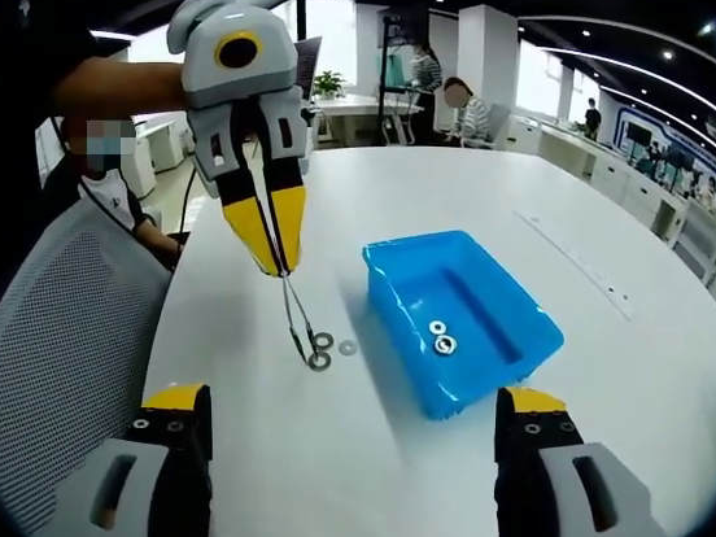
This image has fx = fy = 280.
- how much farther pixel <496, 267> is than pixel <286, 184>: 8.9 cm
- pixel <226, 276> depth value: 30.1 cm
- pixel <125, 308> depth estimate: 21.7 cm
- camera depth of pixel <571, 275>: 31.0 cm
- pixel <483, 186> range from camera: 54.8 cm
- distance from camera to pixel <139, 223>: 68.5 cm
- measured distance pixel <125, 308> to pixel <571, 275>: 57.3 cm
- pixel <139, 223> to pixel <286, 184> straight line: 87.0 cm
